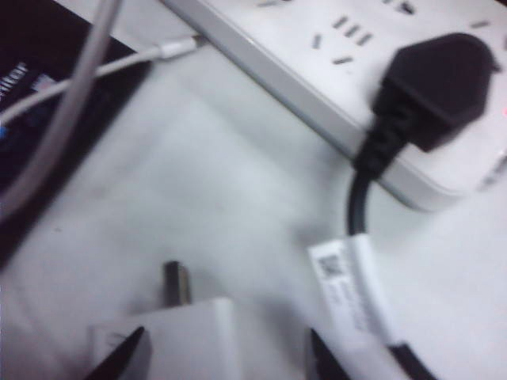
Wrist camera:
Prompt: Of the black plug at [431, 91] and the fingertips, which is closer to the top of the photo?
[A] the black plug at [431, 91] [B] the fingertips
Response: A

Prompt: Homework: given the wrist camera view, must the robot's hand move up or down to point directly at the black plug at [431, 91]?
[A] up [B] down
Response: A

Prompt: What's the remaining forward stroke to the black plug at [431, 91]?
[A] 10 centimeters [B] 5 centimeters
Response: B

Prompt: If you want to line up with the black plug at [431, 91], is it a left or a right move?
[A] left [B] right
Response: B

